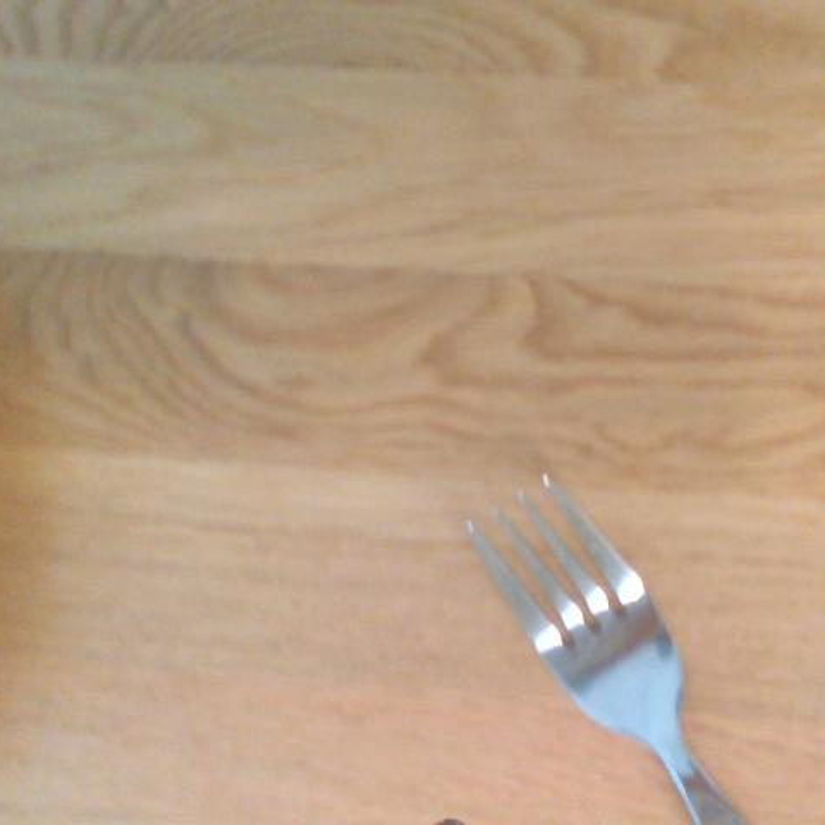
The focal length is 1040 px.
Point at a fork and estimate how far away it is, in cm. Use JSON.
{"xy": [614, 657], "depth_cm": 23.4}
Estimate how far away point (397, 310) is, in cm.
24.8
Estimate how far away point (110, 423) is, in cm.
25.0
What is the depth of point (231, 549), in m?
0.245
